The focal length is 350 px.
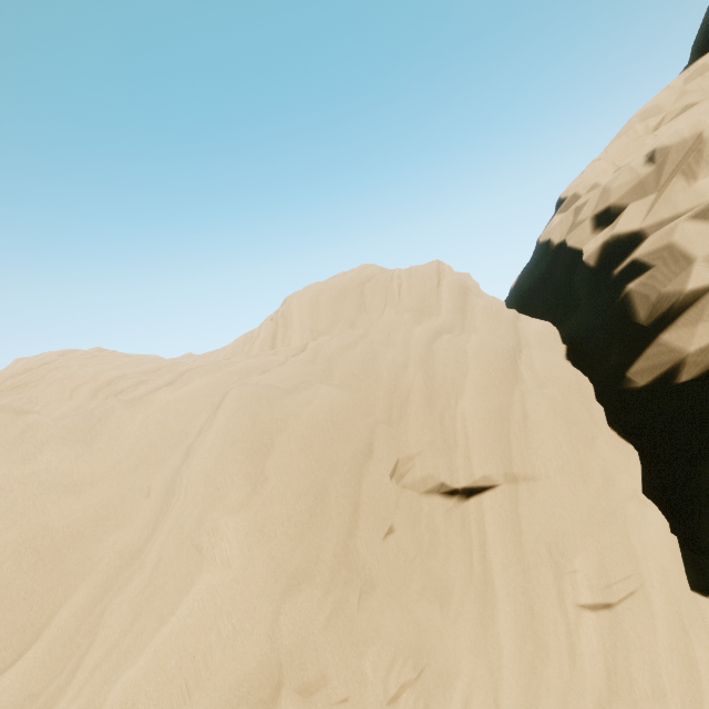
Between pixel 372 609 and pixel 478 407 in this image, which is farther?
pixel 478 407

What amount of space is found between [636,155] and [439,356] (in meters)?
10.6

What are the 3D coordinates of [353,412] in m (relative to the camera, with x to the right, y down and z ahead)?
(-0.01, 1.46, 8.88)

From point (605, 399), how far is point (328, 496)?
896cm

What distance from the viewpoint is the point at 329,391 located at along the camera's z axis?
8.95 m

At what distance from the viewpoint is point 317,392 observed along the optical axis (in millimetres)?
8695

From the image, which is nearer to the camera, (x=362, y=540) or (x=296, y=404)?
(x=362, y=540)

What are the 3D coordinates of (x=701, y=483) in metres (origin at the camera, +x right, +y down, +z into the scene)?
(9.69, 3.60, 9.89)

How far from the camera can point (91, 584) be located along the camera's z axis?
5.91 metres

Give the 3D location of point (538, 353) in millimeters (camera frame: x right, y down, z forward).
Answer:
(5894, -18, 11328)

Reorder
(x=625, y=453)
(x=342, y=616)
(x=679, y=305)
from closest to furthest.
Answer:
(x=342, y=616) → (x=679, y=305) → (x=625, y=453)

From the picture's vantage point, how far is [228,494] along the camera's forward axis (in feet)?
21.7

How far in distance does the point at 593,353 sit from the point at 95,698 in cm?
1374

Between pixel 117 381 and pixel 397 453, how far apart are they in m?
11.3

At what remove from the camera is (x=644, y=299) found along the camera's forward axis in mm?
9719

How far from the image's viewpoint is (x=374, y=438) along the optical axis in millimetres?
8445

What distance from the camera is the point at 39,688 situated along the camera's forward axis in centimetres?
489

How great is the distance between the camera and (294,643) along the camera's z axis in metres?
5.62

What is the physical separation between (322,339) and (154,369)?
8447 mm

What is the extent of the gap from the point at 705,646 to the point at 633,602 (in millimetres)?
1722

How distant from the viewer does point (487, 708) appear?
6.40 meters

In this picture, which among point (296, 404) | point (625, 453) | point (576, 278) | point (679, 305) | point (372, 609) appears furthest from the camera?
point (576, 278)

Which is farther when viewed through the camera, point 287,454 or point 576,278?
point 576,278
